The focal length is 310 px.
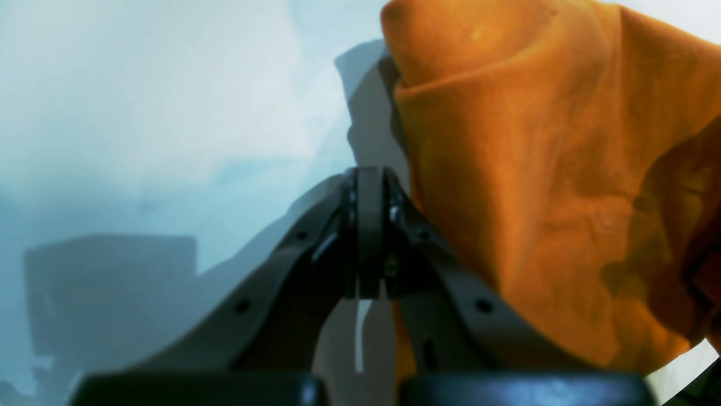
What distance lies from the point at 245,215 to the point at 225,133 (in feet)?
0.098

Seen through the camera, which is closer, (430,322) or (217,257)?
(430,322)

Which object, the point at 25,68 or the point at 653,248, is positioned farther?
the point at 653,248

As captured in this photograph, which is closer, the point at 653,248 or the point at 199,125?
the point at 199,125

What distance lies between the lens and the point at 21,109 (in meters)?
0.089

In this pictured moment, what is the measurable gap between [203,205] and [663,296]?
0.241 meters

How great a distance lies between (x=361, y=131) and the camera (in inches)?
4.80

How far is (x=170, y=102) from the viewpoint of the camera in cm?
10.0

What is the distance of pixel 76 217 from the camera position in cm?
9.8

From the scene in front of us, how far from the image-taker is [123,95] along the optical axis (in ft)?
0.315

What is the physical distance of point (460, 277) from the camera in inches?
2.79

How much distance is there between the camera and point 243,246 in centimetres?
11.3

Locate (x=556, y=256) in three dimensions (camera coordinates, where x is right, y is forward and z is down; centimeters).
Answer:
(9.0, 14.5, 2.4)

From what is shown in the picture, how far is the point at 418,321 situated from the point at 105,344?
0.351 feet

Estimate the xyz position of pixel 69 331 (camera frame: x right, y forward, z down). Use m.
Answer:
(-0.100, 0.100, 0.042)

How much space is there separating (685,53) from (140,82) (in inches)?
9.38

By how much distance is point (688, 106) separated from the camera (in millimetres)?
156
